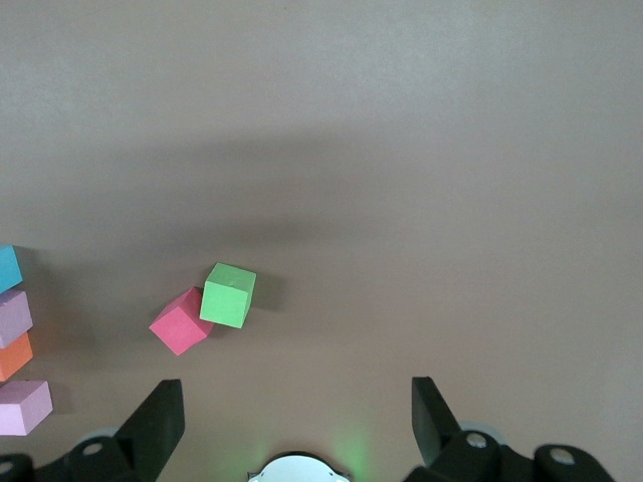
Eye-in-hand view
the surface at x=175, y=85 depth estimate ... 48.6 cm
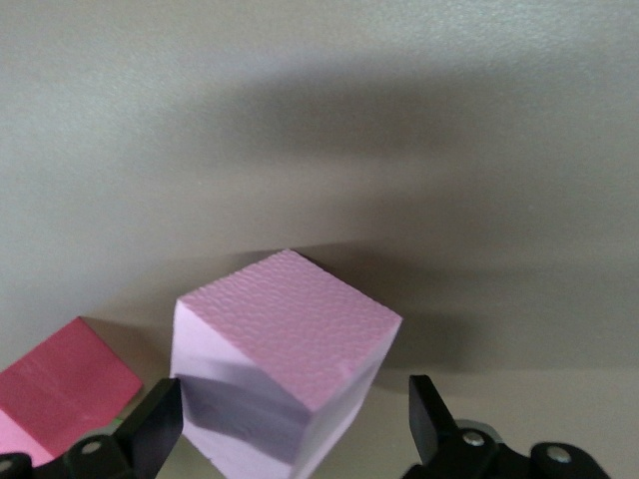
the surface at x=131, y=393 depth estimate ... 23.8 cm
